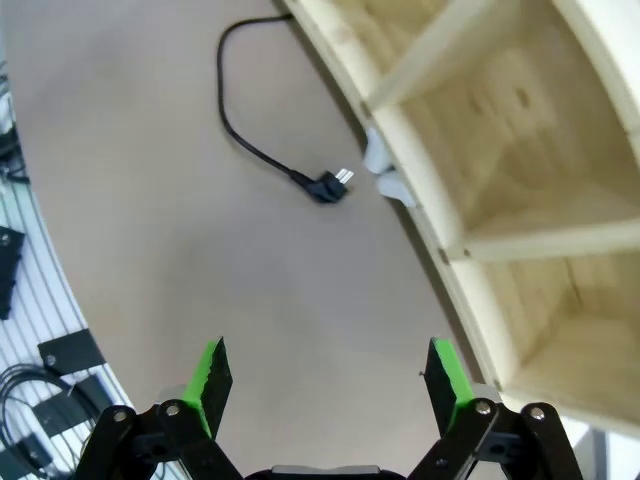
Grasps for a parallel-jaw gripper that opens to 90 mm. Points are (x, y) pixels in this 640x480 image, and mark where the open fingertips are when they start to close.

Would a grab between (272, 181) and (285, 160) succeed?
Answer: Yes

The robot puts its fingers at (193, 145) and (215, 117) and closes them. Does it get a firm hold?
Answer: No

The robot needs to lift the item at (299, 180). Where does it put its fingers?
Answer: [[273, 180], [284, 161]]

